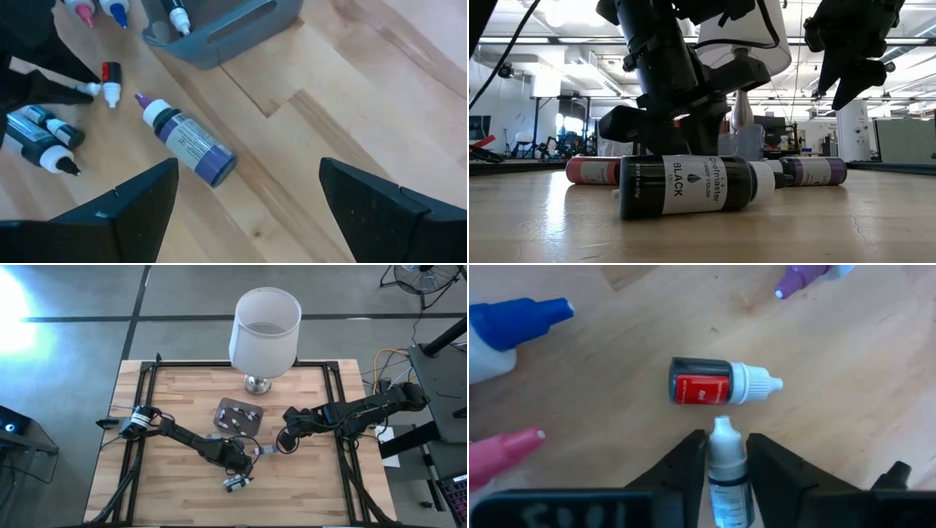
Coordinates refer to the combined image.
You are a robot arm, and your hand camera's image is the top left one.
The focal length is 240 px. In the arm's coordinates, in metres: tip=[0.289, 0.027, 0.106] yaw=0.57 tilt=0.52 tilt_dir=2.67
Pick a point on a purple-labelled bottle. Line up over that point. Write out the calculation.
Purple-labelled bottle: pixel (191, 143)
Where the gripper would land: (279, 162)
Gap right in the image ≈ -0.072 m
Gap up in the image ≈ 0.018 m
Image right, in the arm's axes = (cos(yaw), sin(yaw)) = (cos(0.57), sin(0.57)) = (0.842, 0.540)
Image up, in the arm's axes = (-sin(yaw), cos(yaw)) = (-0.540, 0.842)
Move = gap right × image right + gap up × image up = -0.072 × (0.842, 0.540) + 0.018 × (-0.540, 0.842) = (-0.070, -0.024) m
New position = tip + move = (0.289, 0.027) + (-0.070, -0.024) = (0.219, 0.003) m
Distance to move = √((-0.070)² + (-0.024)²) = 0.074 m
Lined up to begin with (within 0.02 m)? 0.074 ≥ 0.02, so no
